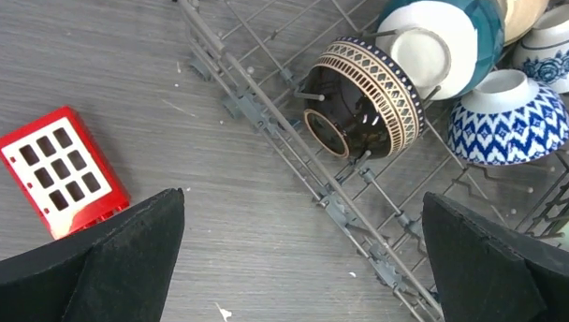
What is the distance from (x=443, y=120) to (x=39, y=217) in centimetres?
41.1

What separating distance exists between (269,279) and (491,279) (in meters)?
0.342

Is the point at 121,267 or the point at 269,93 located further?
the point at 269,93

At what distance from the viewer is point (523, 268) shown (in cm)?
7.7

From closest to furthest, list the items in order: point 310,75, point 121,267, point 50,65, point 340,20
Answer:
1. point 121,267
2. point 310,75
3. point 50,65
4. point 340,20

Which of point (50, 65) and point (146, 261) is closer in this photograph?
point (146, 261)

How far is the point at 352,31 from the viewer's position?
0.440 metres

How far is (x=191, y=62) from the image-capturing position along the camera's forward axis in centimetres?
39.7

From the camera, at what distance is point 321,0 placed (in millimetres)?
433

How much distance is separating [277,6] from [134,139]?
7.81 inches

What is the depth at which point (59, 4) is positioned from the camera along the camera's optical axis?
1.247 ft

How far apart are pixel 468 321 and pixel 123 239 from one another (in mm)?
92

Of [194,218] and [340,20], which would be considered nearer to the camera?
[194,218]

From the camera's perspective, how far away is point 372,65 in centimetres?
29.7

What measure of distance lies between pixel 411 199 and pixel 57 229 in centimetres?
34.5

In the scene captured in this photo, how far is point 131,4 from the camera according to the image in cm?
39.3

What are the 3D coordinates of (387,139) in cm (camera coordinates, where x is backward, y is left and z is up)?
(-31.2, -8.1, 1.7)

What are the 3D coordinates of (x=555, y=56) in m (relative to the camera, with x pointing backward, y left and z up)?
(-0.383, -0.271, 0.104)

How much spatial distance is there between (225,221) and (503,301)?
34.0 centimetres

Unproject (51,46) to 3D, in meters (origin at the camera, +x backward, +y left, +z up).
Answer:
(-0.378, 0.213, 0.105)

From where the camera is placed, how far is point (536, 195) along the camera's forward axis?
486mm

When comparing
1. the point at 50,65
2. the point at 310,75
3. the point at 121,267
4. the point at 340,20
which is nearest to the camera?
the point at 121,267

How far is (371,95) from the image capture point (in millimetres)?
297
